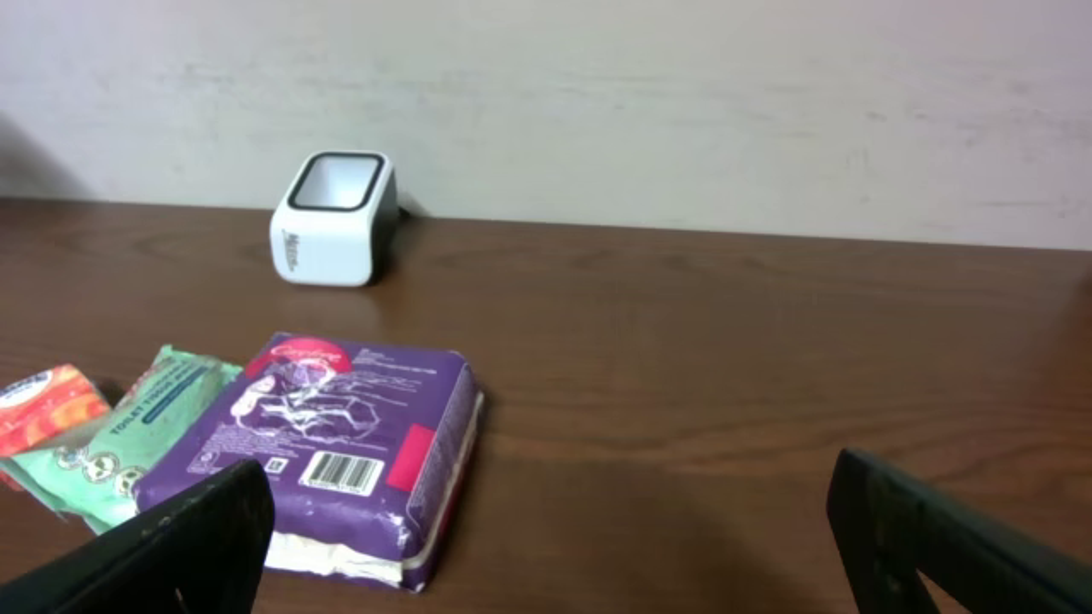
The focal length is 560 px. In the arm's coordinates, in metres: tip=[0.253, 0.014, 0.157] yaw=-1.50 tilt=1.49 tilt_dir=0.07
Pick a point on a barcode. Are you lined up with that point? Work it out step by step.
Barcode: at (338, 471)
Spot straight below the gripper: below the image
Gap right in the image ≈ -0.086 m
Gap up in the image ≈ 0.103 m
Image right, in the arm's axes = (cos(yaw), sin(yaw)) = (cos(-1.50), sin(-1.50)) = (0.071, -0.997)
Image up, in the arm's axes = (-sin(yaw), cos(yaw)) = (0.997, 0.071)
Move = gap right · image right + gap up · image up = -0.086 · (0.071, -0.997) + 0.103 · (0.997, 0.071) = (0.097, 0.093) m
Target = tip + move = (0.253, 0.014) + (0.097, 0.093) = (0.350, 0.107) m
Length of the move = √(0.097² + 0.093²) = 0.134 m
Lined up (within 0.02 m)? 0.134 ≥ 0.02, so no
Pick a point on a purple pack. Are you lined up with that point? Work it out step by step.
Purple pack: at (350, 415)
Spot straight below the gripper: below the image
Gap right in the image ≈ -0.091 m
Gap up in the image ≈ 0.137 m
Image right, in the arm's axes = (cos(yaw), sin(yaw)) = (cos(-1.50), sin(-1.50)) = (0.071, -0.997)
Image up, in the arm's axes = (-sin(yaw), cos(yaw)) = (0.997, 0.071)
Move = gap right · image right + gap up · image up = -0.091 · (0.071, -0.997) + 0.137 · (0.997, 0.071) = (0.130, 0.100) m
Target = tip + move = (0.253, 0.014) + (0.130, 0.100) = (0.383, 0.114) m
Length of the move = √(0.130² + 0.100²) = 0.164 m
Lined up (within 0.02 m)? 0.164 ≥ 0.02, so no
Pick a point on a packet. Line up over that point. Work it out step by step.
Packet: at (77, 476)
Spot straight below the gripper: below the image
Gap right in the image ≈ -0.214 m
Gap up in the image ≈ 0.114 m
Image right, in the arm's axes = (cos(yaw), sin(yaw)) = (cos(-1.50), sin(-1.50)) = (0.071, -0.997)
Image up, in the arm's axes = (-sin(yaw), cos(yaw)) = (0.997, 0.071)
Move = gap right · image right + gap up · image up = -0.214 · (0.071, -0.997) + 0.114 · (0.997, 0.071) = (0.098, 0.221) m
Target = tip + move = (0.253, 0.014) + (0.098, 0.221) = (0.351, 0.235) m
Length of the move = √(0.098² + 0.221²) = 0.242 m
Lined up already (within 0.02 m)? 0.242 ≥ 0.02, so no
